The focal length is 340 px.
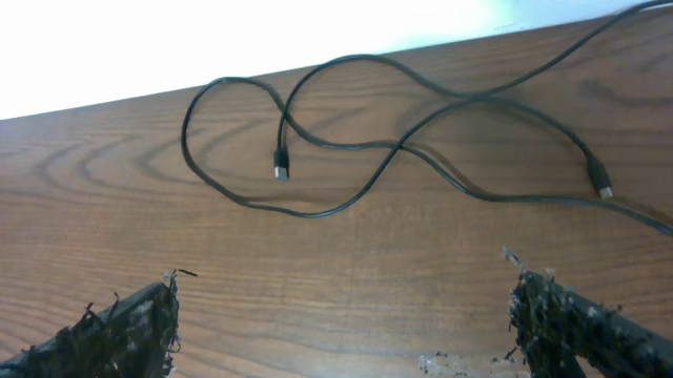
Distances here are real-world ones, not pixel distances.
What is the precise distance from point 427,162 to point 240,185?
0.20m

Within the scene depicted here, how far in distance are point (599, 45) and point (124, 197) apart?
0.55 m

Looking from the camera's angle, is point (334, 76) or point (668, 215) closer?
point (668, 215)

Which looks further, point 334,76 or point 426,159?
point 334,76

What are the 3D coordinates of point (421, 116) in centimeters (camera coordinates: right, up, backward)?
(8.8, 7.2, -34.3)

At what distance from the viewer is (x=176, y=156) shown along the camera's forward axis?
428 millimetres

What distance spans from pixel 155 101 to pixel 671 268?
57.0cm

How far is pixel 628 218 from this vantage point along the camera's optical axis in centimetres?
26.4

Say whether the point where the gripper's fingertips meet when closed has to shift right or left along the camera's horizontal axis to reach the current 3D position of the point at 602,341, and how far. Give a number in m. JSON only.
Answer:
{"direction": "right", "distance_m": 0.048}

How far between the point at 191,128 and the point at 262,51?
137 mm

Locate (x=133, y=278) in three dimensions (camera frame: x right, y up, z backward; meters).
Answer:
(-0.233, -0.106, -0.394)

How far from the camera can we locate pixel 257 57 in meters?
0.39

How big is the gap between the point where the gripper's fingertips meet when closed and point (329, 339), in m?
0.24

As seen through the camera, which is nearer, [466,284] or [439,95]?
[466,284]

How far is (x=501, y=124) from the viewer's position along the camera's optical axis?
31.6 centimetres

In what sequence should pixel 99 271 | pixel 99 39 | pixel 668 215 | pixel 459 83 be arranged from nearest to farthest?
pixel 668 215 < pixel 459 83 < pixel 99 39 < pixel 99 271

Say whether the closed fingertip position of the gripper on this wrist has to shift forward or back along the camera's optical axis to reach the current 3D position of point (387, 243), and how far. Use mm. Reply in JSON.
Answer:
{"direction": "forward", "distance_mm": 222}

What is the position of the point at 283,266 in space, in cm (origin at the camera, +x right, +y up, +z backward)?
(-5.0, -7.9, -34.1)

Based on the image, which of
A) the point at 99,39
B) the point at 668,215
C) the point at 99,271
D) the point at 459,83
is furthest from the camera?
the point at 99,271

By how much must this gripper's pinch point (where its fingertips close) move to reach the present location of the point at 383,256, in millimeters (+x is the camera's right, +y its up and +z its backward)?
(46, -29, -219)

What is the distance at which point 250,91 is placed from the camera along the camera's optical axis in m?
0.42

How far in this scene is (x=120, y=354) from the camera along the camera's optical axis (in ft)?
0.25

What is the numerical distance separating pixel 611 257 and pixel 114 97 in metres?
0.61

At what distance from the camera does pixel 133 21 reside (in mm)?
346

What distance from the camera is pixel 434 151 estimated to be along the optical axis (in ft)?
1.08

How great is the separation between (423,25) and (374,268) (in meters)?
0.24

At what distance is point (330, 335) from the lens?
308 millimetres
